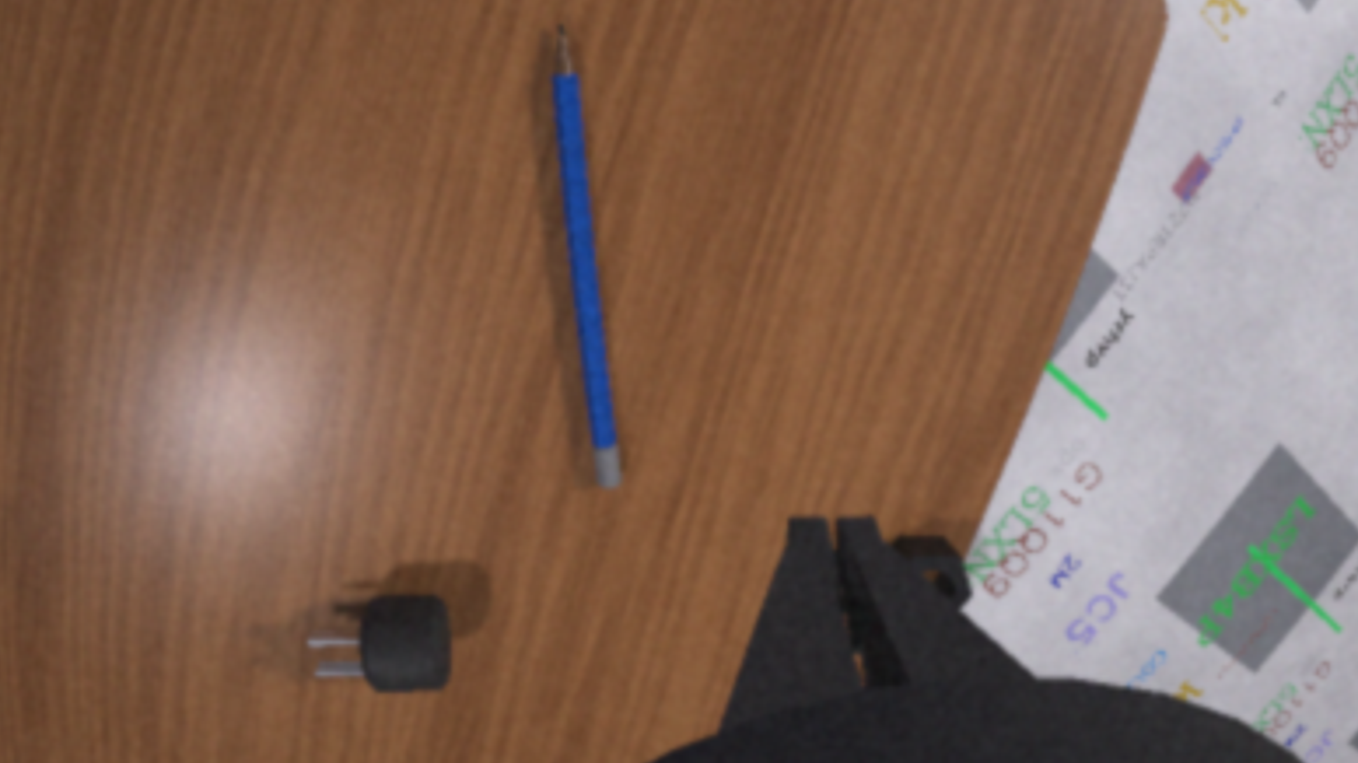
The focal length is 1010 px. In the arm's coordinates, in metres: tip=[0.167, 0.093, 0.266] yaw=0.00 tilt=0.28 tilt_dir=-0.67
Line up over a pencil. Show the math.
Pencil: at (582, 264)
Where the gripper would land: (678, 280)
Gap right in the image ~ -0.031 m
Gap up in the image ~ 0.008 m
Image right, in the arm's axes = (cos(yaw), sin(yaw)) = (cos(0.00), sin(0.00)) = (1.000, 0.000)
Image up, in the arm's axes = (-sin(yaw), cos(yaw)) = (0.000, 1.000)
Move = gap right * image right + gap up * image up = -0.031 * (1.000, 0.000) + 0.008 * (0.000, 1.000) = (-0.031, 0.008) m
Goal = tip + move = (0.167, 0.093) + (-0.031, 0.008) = (0.136, 0.101) m
Distance to move = sqrt((-0.031)**2 + 0.008**2) = 0.032 m
Lined up before the move (within 0.02 m)? 0.032 >= 0.02, so no
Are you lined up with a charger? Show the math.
Charger: at (397, 645)
Where the gripper would land: (678, 280)
Gap right in the image ~ -0.099 m
Gap up in the image ~ -0.107 m
Image right, in the arm's axes = (cos(yaw), sin(yaw)) = (cos(0.00), sin(0.00)) = (1.000, 0.000)
Image up, in the arm's axes = (-sin(yaw), cos(yaw)) = (0.000, 1.000)
Move = gap right * image right + gap up * image up = -0.099 * (1.000, 0.000) + (-0.107) * (0.000, 1.000) = (-0.099, -0.107) m
Goal = tip + move = (0.167, 0.093) + (-0.099, -0.107) = (0.068, -0.014) m
Distance to move = sqrt((-0.099)**2 + (-0.107)**2) = 0.146 m
Lined up (within 0.02 m)? 0.146 >= 0.02, so no
